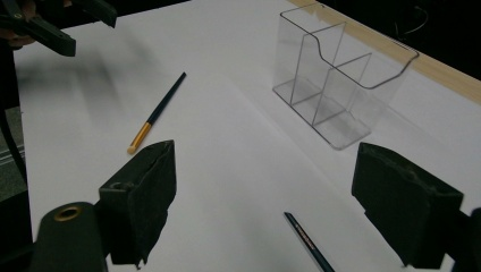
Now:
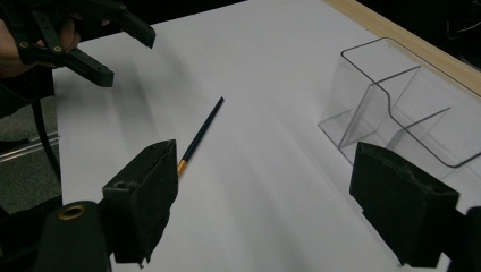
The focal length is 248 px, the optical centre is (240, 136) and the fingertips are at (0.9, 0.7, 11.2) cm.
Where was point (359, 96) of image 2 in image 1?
[297, 49]
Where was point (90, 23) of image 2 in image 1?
[52, 3]
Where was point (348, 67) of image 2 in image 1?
[286, 23]
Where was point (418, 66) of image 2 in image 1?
[343, 22]
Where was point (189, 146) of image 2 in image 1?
[154, 111]
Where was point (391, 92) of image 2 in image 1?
[322, 39]
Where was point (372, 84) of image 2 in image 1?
[306, 34]
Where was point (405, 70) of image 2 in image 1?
[333, 25]
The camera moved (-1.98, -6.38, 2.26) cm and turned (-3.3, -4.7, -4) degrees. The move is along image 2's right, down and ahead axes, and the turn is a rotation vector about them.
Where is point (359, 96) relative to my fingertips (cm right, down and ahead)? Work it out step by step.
Match in image 1: (297, 49)
Lens distortion: small
Corrected for the turn = (297, 49) rotated by (3.3, 4.7, 4) degrees = (327, 35)
Shift in y = 35 − 96 = -61 px
Pixels from centre = 35 − 136 = -101 px
Depth = (focal length × move down − pixels from centre × move ahead) ÷ shift = (248 × (-6.38) − (-101) × 2.26) ÷ (-61) = (-1582.24 − (-228.26)) ÷ (-61) = -1353.98 ÷ (-61) = 22.2 cm
Right of the camera = (x − centre x) × depth ÷ focal length = (359 − 240) × 22.2 ÷ 248 = 10.7 cm
Down from the camera = (y − centre y) × depth ÷ focal length = (96 − 136) × 22.2 ÷ 248 = -3.6 cm
Offset = (right, down, depth) − fingertips = (10.7, -3.6, 22.2) − (0.9, 0.7, 11.2) = (9.8, -4.3, 11.0) cm
If I closed now, would that point be between the fingertips? no
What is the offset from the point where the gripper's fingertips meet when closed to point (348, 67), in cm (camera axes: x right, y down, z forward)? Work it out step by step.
Match in image 1: (286, 23)
Lens distortion: small
Corrected for the turn = (286, 23) rotated by (3.3, 4.7, 4) degrees = (318, 7)
Shift in y = 7 − 67 = -60 px
Pixels from centre = 7 − 136 = -129 px
Depth = (focal length × move down − pixels from centre × move ahead) ÷ shift = (248 × (-6.38) − (-129) × 2.26) ÷ (-60) = (-1582.24 − (-291.54)) ÷ (-60) = -1290.7 ÷ (-60) = 21.5 cm
Right of the camera = (x − centre x) × depth ÷ focal length = (348 − 240) × 21.5 ÷ 248 = 9.4 cm
Down from the camera = (y − centre y) × depth ÷ focal length = (67 − 136) × 21.5 ÷ 248 = -6.0 cm
Offset = (right, down, depth) − fingertips = (9.4, -6.0, 21.5) − (0.9, 0.7, 11.2) = (8.5, -6.7, 10.3) cm
If I closed now, would that point be between the fingertips? no
